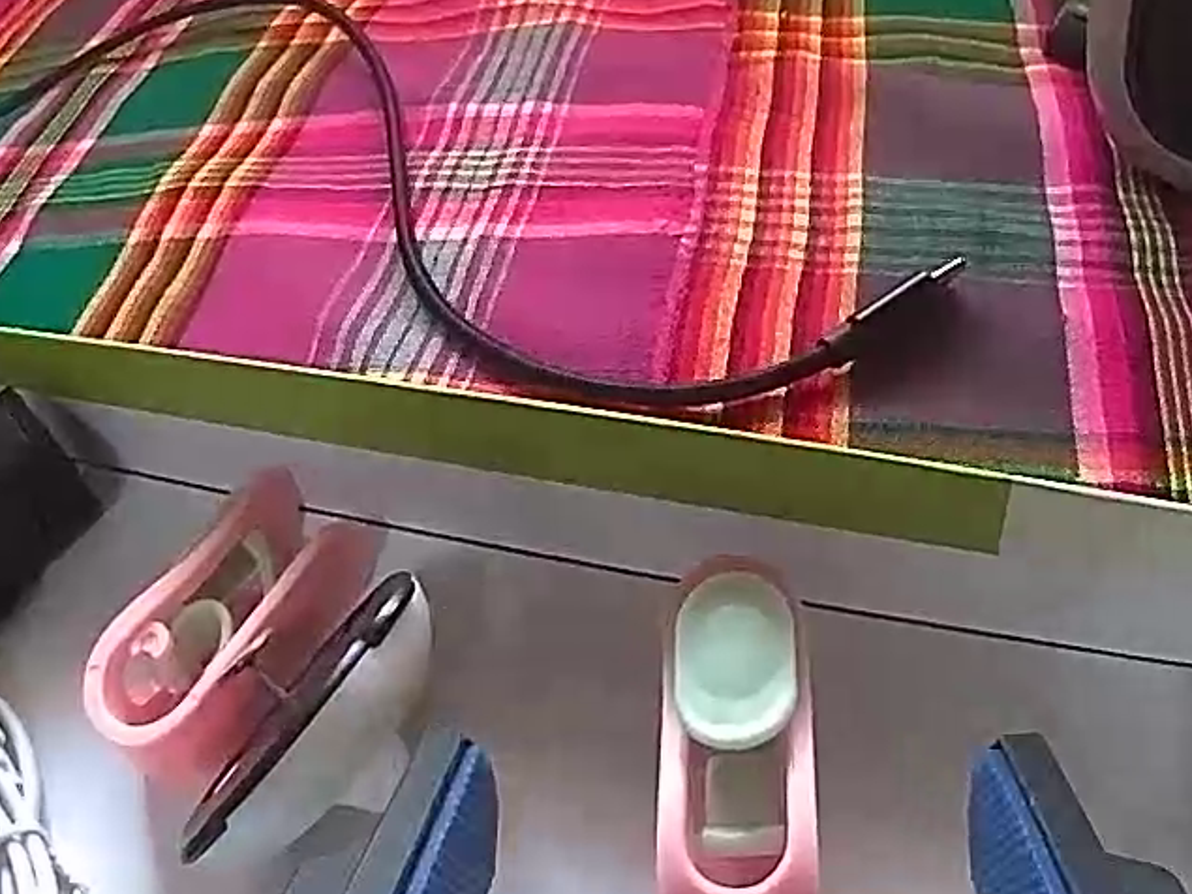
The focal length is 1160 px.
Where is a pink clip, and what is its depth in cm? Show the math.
Pixel: (734, 701)
Edges: (659, 767), (813, 767)
Apparent span = 813 - 659 = 154 px
True span ≈ 1.7 cm
Distance = focal length · true span / apparent span = 1160 · 1.7 / 154 = 12.8 cm
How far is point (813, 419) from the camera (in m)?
0.185
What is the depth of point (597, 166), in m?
0.230
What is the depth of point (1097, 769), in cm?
14.3
